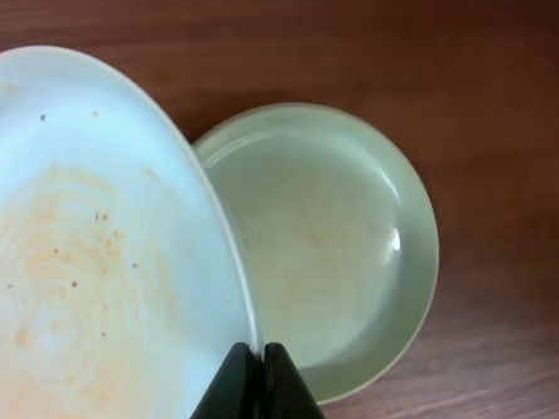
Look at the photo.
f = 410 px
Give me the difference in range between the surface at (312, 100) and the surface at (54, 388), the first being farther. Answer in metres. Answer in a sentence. The depth gap between the surface at (54, 388) and the farther surface at (312, 100) is 0.158 meters.
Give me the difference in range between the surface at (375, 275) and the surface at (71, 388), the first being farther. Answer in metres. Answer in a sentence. The depth gap between the surface at (71, 388) and the farther surface at (375, 275) is 0.163 meters.
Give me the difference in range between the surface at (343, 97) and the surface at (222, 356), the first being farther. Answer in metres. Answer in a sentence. The depth gap between the surface at (222, 356) and the farther surface at (343, 97) is 0.187 meters.
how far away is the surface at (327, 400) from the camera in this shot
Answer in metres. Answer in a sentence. The image puts the surface at (327, 400) at a depth of 0.258 meters.
